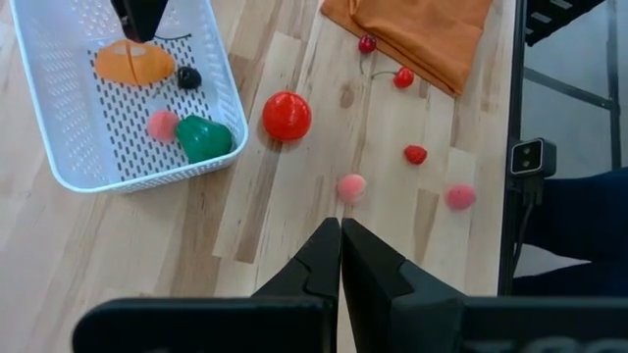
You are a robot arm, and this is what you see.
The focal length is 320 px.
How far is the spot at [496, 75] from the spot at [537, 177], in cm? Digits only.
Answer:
17.0
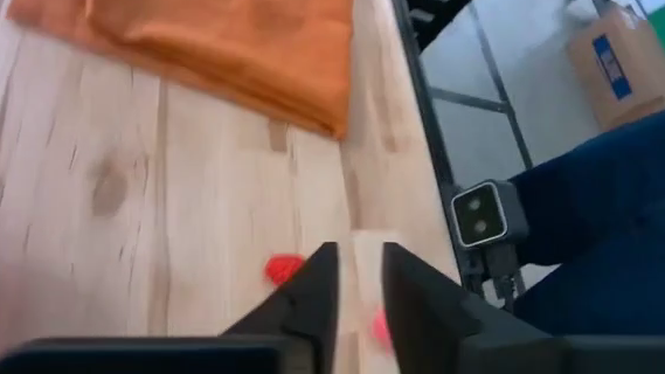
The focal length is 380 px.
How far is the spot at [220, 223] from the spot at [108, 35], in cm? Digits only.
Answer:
14.4
